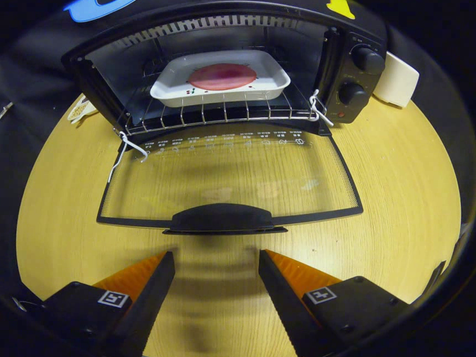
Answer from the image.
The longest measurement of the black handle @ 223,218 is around 9.3 centimeters.
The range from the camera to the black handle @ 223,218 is 15.8 centimeters.
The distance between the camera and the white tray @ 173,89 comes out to 18.5 centimeters.
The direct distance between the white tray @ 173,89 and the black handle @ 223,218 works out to 17.5 centimeters.
